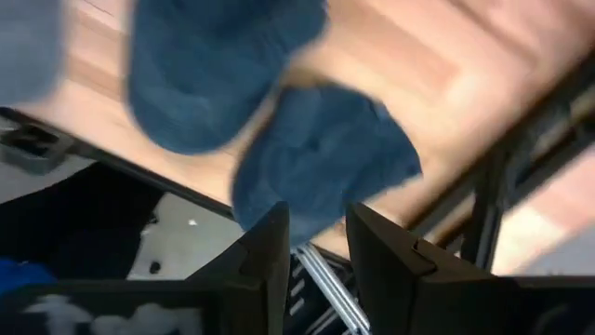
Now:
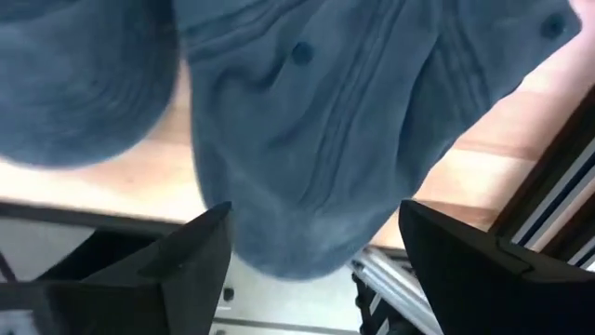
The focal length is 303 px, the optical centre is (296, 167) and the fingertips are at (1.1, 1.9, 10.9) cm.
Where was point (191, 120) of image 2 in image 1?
[244, 148]
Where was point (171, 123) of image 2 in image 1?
[232, 145]
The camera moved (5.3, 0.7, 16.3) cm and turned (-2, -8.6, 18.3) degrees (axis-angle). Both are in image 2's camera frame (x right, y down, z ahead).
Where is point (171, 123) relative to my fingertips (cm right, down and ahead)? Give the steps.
In image 1: (232, 145)
Lens distortion: small
With the camera's turn undone = (232, 145) rotated by (2, 8.6, -18.3) degrees = (272, 149)
Parallax in x = 272 - 171 = 101 px
Pixels from centre = 272 - 296 = -24 px
Depth = (focal length * move right - pixels from centre * move ahead) / parallax = (303 * 5.3 - (-24) * 16.3) / 101 = (1605.9 - (-391.2)) / 101 = 1997.1 / 101 = 19.8 cm
Right of the camera = (x - centre x) * depth / focal length = (171 - 296) * 19.8 / 303 = -8.2 cm
Down from the camera = (y - centre y) * depth / focal length = (123 - 167) * 19.8 / 303 = -2.9 cm
Offset = (right, down, depth) - fingertips = (-8.2, -2.9, 19.8) - (1.1, 1.9, 10.9) = (-9.3, -4.8, 8.9) cm
Between the fingers? no
